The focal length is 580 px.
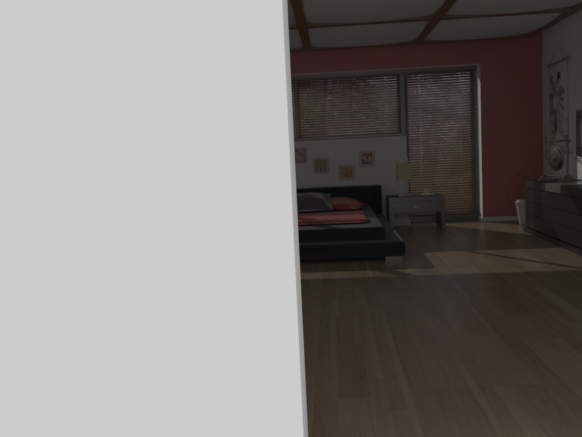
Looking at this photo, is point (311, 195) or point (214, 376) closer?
point (214, 376)

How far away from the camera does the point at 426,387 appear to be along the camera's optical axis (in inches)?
101

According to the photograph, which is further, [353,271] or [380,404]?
[353,271]

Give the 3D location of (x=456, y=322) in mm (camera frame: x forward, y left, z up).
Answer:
(3477, -989, -624)

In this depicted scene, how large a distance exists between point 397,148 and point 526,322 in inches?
179

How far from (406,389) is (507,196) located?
5813 mm

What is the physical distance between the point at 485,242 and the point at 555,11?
248 centimetres

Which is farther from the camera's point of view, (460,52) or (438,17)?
(460,52)

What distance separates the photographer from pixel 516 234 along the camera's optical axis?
6612 millimetres

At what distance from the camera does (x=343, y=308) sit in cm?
391

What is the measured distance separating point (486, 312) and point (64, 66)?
9.77 ft

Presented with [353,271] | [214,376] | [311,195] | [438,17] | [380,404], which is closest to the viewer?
[214,376]

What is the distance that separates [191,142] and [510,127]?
22.8 ft

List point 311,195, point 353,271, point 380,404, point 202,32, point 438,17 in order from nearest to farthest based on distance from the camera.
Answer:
point 202,32, point 380,404, point 353,271, point 438,17, point 311,195

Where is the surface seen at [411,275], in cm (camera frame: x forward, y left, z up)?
(481, -100, -47)

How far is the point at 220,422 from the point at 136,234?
570mm

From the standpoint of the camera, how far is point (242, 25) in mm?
1488

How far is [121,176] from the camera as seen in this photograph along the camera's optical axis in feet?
5.11

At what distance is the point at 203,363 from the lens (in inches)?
63.1

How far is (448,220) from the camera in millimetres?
8060

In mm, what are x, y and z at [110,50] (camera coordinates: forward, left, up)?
(1520, 474, 443)

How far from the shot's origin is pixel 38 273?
1.61 meters

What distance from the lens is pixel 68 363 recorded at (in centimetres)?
163
